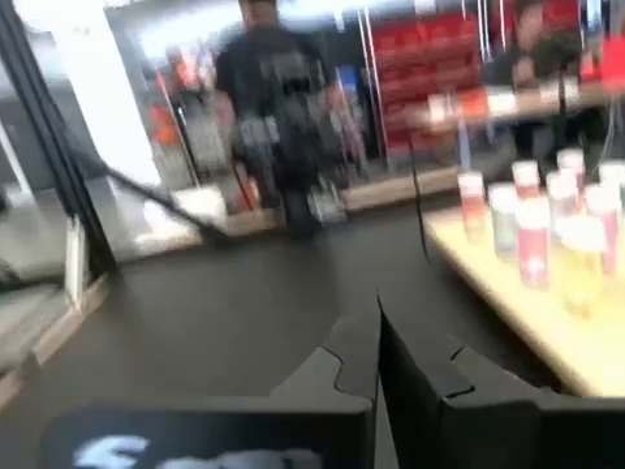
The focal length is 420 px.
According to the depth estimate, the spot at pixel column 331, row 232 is 0.7 m from the camera.
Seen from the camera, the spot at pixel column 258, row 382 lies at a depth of 0.4 m.
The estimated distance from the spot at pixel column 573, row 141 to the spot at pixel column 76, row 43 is 4.1 m.
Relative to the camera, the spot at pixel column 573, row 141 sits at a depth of 3.1 m.
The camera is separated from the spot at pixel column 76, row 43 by 3.6 m.
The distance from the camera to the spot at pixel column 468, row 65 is 4.2 m.
